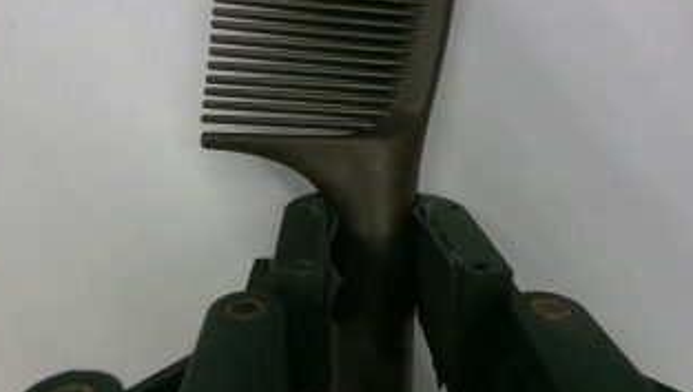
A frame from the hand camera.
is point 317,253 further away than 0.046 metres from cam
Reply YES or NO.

YES

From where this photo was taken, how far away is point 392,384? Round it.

approximately 9 centimetres

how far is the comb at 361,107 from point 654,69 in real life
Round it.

approximately 7 centimetres

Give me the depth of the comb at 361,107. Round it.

approximately 9 centimetres

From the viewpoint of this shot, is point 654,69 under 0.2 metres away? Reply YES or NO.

YES

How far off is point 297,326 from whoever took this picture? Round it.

approximately 7 centimetres

